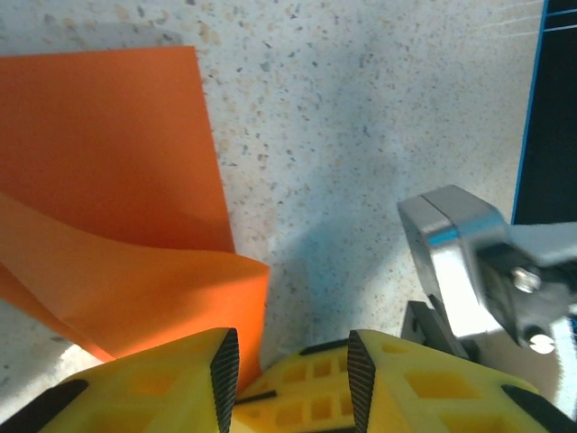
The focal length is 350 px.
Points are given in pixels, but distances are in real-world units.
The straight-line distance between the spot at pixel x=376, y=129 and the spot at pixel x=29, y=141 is 6.0 inches.
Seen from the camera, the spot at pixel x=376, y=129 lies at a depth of 7.3 inches.
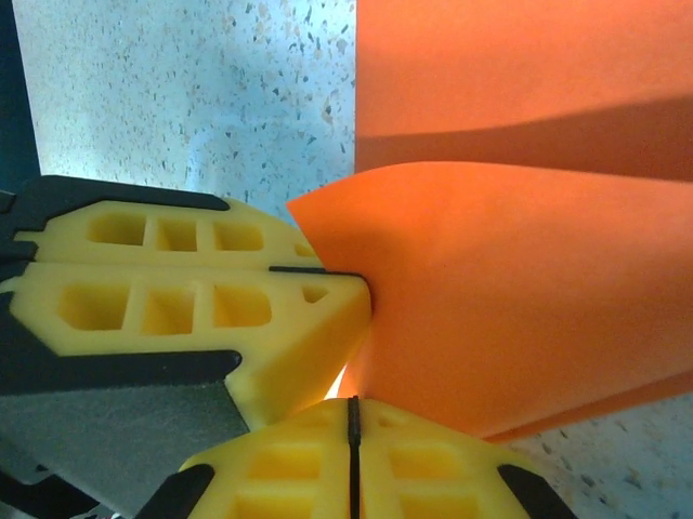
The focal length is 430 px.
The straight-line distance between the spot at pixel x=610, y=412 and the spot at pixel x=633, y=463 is 0.3 inches.
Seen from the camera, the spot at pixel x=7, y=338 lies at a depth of 2.3 inches.
